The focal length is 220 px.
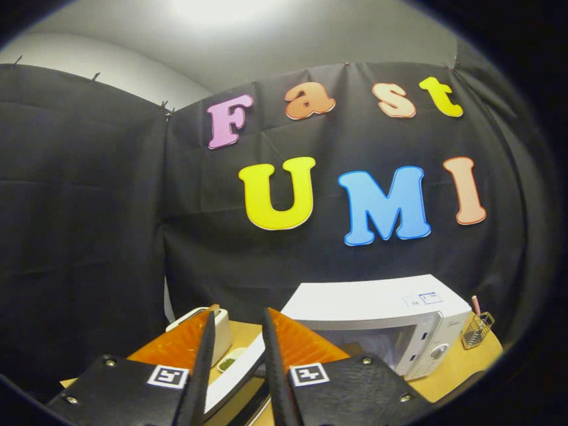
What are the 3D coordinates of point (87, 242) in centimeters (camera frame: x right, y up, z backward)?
(-71.4, -11.4, -55.5)

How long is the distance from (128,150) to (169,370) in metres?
1.07

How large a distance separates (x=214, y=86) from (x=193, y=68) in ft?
1.38

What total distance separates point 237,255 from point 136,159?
0.71 m

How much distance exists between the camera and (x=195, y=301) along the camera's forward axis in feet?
2.90

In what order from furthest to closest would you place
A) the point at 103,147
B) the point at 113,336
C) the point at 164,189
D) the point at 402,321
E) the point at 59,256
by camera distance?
the point at 164,189 > the point at 103,147 > the point at 113,336 > the point at 59,256 > the point at 402,321

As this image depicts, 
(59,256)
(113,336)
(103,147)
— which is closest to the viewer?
(59,256)

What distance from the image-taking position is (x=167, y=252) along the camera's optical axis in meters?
0.94

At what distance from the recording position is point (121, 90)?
721mm

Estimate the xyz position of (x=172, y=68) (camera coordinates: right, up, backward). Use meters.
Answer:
(-0.996, 1.733, -1.524)

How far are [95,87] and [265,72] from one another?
1.79 meters

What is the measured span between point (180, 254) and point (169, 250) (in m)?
0.07

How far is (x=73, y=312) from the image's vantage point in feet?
1.36

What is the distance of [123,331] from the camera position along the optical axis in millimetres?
593

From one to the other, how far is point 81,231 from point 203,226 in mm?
534

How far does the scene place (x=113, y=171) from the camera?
0.71 metres

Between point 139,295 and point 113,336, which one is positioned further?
point 139,295

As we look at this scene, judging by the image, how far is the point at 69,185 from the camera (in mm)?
504

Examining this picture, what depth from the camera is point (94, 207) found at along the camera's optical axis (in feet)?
1.99

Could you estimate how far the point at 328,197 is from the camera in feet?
2.66

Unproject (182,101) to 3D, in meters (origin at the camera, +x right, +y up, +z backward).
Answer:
(-0.870, 1.228, -1.627)

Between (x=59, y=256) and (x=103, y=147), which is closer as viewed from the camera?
(x=59, y=256)
